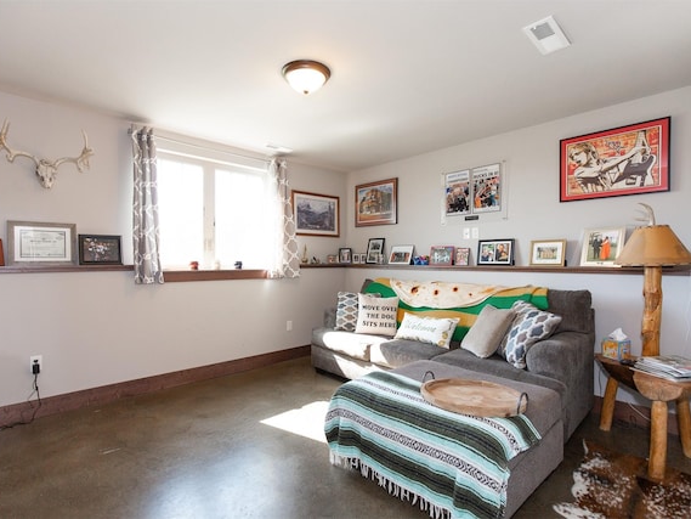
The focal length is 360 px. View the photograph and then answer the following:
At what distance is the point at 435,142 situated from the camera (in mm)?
3902

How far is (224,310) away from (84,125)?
2.09 metres

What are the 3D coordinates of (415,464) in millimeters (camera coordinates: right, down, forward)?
(343, 1009, 1779)

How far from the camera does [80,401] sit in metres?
2.88

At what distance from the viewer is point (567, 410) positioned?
7.73ft

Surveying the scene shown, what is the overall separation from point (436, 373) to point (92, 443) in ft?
7.66

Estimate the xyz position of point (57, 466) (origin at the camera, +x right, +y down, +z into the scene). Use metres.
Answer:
(-1.73, 1.24, 2.08)

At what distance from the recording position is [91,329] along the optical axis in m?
2.95

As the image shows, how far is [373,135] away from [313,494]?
3082 mm

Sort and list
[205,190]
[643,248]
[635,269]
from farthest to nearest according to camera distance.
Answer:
[205,190], [635,269], [643,248]

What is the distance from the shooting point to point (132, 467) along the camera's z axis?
209cm

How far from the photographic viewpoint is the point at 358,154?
433cm

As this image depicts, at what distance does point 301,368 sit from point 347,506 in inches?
88.8

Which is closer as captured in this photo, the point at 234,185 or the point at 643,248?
the point at 643,248

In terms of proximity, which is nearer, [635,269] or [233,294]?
[635,269]

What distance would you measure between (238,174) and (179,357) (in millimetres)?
2062

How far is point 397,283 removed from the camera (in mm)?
4046

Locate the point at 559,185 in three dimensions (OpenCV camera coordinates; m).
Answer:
(1.92, -0.67, 3.31)

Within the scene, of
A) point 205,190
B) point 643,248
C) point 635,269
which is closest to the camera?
point 643,248

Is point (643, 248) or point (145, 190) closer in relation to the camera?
point (643, 248)

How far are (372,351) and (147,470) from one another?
6.23 ft

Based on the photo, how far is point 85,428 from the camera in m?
2.54

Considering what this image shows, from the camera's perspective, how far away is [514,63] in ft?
7.64
